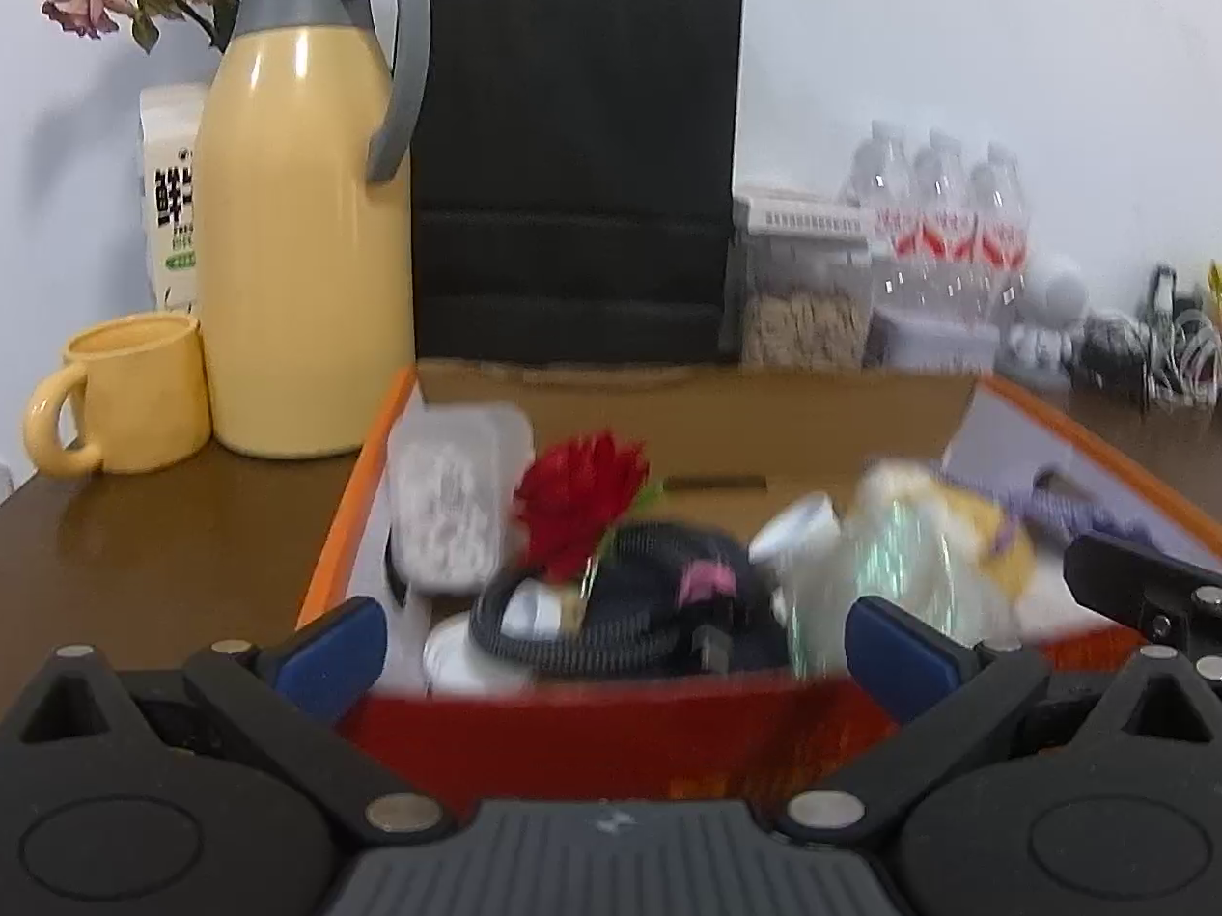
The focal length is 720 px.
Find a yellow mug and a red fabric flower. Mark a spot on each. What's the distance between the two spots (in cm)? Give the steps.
Yellow mug: pixel (130, 378), depth: about 34.9 cm
Red fabric flower: pixel (581, 487), depth: about 24.1 cm
Difference across the image: about 27.4 cm
Depth difference = 34.9 - 24.1 = 10.8 cm
Straight-line distance = sqrt(difference across the image^2 + depth difference^2) = sqrt(27.4^2 + 10.8^2) = 29.5 cm
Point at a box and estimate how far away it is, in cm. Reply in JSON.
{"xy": [758, 735], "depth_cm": 16.1}
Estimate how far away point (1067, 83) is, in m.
0.59
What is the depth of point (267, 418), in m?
0.39
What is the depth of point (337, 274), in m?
0.38
